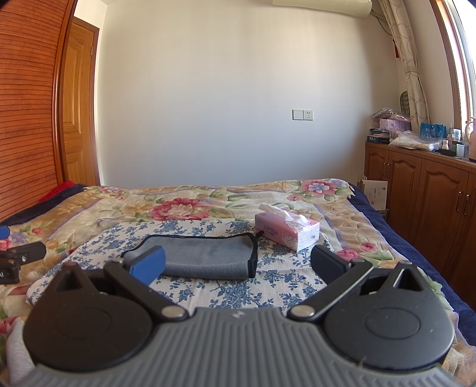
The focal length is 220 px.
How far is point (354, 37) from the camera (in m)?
1.41
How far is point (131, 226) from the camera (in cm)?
67.2
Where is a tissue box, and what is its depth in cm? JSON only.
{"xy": [294, 235], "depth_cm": 48.9}
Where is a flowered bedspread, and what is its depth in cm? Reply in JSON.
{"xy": [186, 210], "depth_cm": 87.2}
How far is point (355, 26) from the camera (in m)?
1.37
